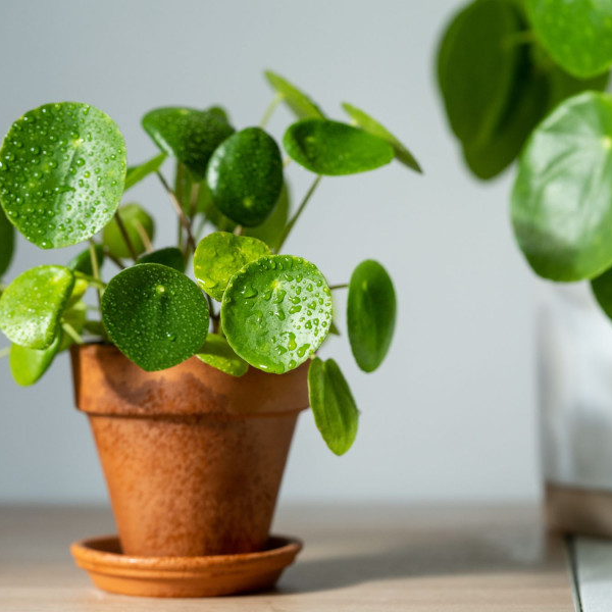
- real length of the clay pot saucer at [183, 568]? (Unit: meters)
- 0.093 metres
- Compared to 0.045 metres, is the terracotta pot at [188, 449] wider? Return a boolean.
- true
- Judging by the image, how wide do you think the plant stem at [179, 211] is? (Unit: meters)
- 0.003 metres
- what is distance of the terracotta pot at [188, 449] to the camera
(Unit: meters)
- 0.576 metres
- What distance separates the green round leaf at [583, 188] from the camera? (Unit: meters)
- 0.598 metres
